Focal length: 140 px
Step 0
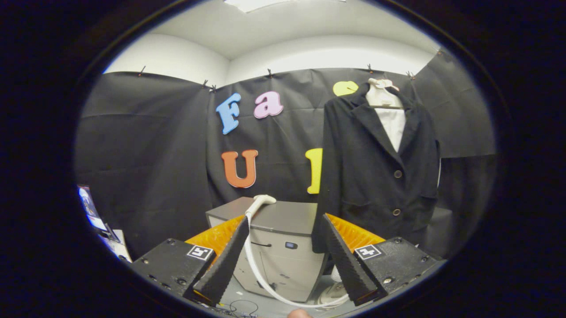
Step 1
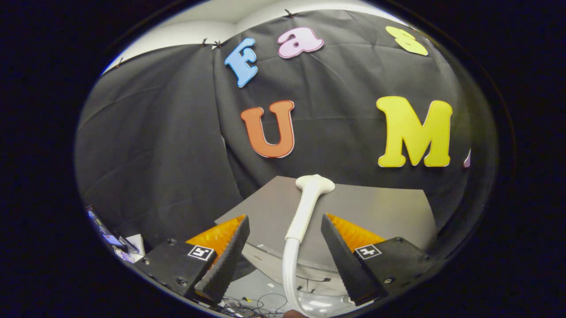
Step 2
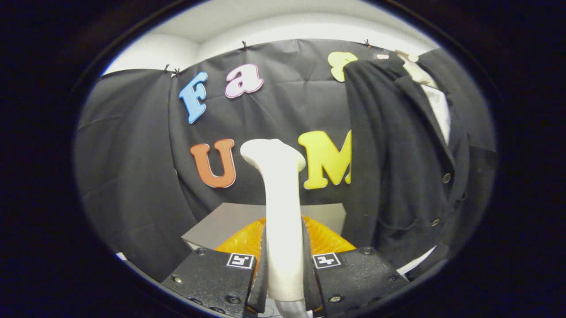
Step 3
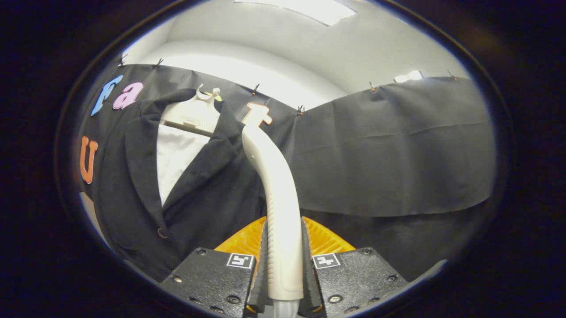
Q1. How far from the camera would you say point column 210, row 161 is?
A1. About 22.1 centimetres.

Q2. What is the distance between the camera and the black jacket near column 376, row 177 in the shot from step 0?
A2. Looks like 33.9 centimetres.

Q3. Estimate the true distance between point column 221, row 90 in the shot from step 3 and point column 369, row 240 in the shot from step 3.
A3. Roughly 119.5 centimetres.

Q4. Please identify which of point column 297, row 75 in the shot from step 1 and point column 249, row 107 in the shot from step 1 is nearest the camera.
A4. That would be point column 297, row 75 in the shot from step 1.

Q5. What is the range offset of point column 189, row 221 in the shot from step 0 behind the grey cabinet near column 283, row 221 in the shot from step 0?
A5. It's 28.8 centimetres farther away.

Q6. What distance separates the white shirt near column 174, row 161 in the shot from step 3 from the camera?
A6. Its depth is about 18.9 centimetres.

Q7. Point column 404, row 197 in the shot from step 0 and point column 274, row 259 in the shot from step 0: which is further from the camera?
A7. My answer is point column 274, row 259 in the shot from step 0.

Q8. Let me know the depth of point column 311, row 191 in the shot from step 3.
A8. Close to 70.6 centimetres.

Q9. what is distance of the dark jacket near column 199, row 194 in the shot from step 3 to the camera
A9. The dark jacket near column 199, row 194 in the shot from step 3 sits about 21.1 centimetres away.

